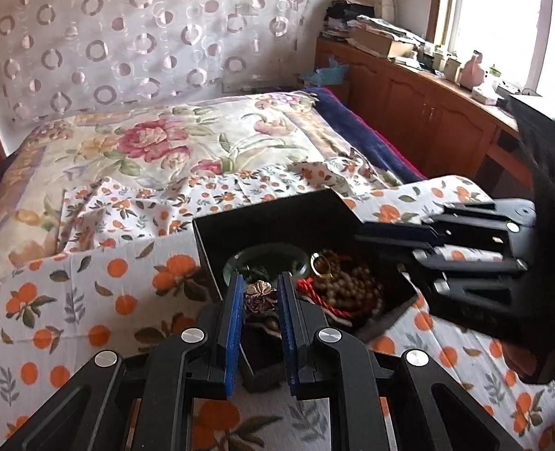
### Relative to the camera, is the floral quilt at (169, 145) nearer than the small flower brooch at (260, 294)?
nope

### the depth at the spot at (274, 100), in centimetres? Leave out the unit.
123.6

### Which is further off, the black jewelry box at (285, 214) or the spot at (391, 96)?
spot at (391, 96)

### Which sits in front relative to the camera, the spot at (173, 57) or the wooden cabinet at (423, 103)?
wooden cabinet at (423, 103)

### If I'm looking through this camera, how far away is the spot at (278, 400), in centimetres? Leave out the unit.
17.5

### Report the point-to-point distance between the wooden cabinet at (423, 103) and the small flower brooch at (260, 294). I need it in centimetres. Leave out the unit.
154.7

